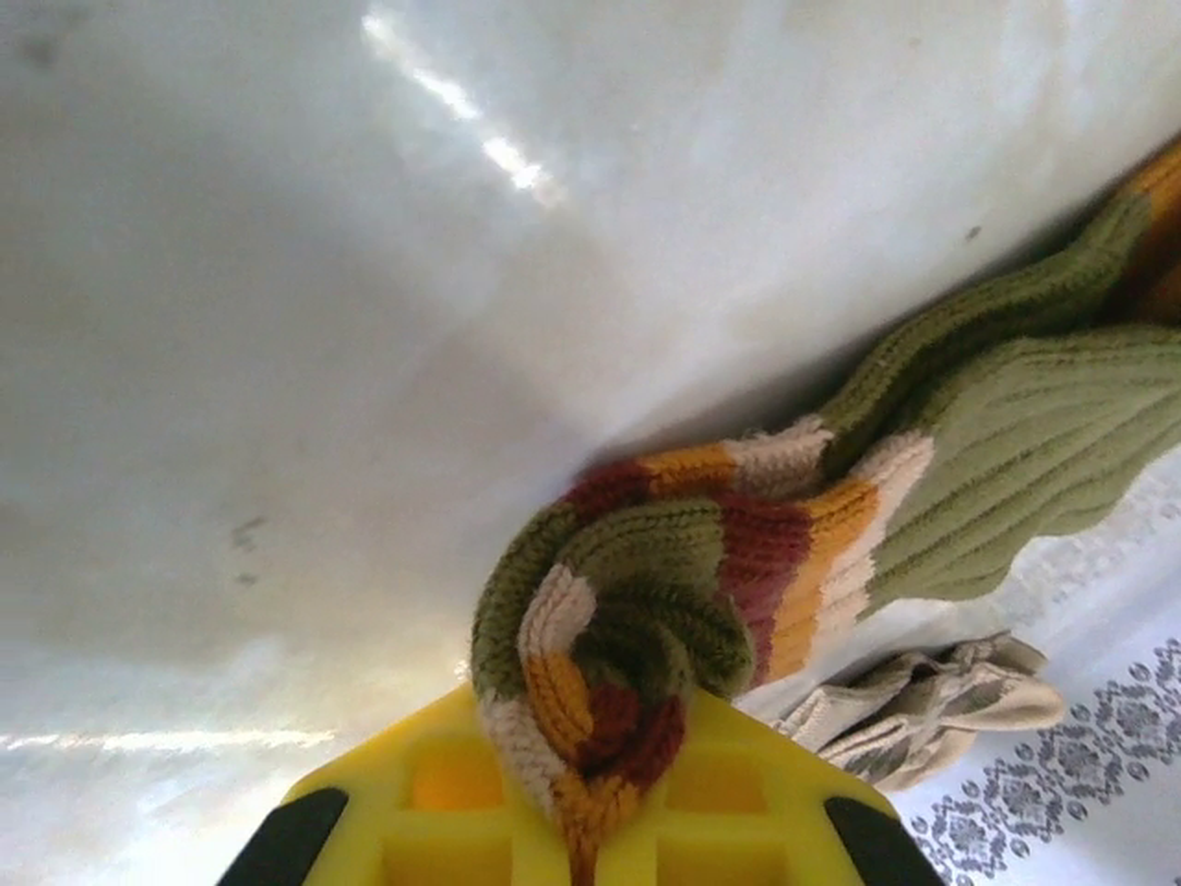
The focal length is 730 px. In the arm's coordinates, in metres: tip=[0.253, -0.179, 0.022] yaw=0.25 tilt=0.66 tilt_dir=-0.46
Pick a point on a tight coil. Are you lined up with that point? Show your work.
Tight coil: at (619, 639)
Where the gripper would land, going straight down: (543, 644)
Error right in the image ~ 0.003 m
Error up in the image ~ 0.021 m
Image right, in the arm's axes = (cos(yaw), sin(yaw)) = (cos(0.25), sin(0.25)) = (0.969, 0.247)
Image up, in the arm's axes = (-sin(yaw), cos(yaw)) = (-0.247, 0.969)
Move = error right * image right + error up * image up = 0.003 * (0.969, 0.247) + 0.021 * (-0.247, 0.969) = (-0.002, 0.021) m
Target = tip + move = (0.253, -0.179) + (-0.002, 0.021) = (0.251, -0.158) m
Distance to move = sqrt((-0.002)**2 + 0.021**2) = 0.021 m
Lined up (within 0.02 m)? 0.021 >= 0.02, so no
